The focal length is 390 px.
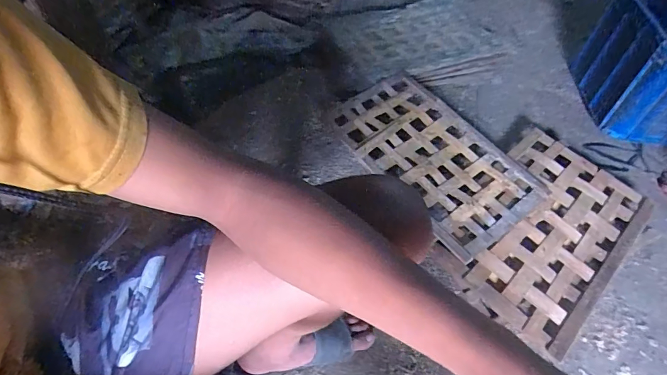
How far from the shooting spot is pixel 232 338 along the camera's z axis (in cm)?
35.6

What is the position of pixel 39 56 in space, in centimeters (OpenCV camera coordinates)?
(-13.8, -6.1, 18.1)

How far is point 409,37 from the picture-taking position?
4.199 ft

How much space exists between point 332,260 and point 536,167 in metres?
0.90

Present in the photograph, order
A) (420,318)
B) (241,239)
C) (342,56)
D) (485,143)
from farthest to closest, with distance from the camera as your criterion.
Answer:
1. (342,56)
2. (485,143)
3. (241,239)
4. (420,318)

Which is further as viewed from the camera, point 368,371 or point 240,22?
point 240,22

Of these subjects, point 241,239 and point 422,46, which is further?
point 422,46

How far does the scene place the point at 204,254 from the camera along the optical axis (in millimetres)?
345

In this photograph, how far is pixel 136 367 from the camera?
0.34 metres

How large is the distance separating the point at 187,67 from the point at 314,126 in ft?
1.32

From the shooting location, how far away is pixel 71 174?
22.0 centimetres

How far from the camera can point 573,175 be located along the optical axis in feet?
3.25

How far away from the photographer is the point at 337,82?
1.21 m

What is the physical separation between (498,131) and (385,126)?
1.175 feet

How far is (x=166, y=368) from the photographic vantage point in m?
0.35

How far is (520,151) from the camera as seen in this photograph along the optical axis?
102.8cm

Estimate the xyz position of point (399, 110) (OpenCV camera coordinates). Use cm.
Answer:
(18.2, -21.3, 108.1)

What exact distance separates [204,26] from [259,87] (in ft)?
0.83

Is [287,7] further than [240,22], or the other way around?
[287,7]

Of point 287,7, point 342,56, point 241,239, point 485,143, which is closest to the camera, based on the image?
point 241,239

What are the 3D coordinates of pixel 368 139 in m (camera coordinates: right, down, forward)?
(0.091, -0.126, 1.021)

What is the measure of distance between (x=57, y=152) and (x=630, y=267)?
1066mm

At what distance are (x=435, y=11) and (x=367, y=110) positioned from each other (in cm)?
49.8
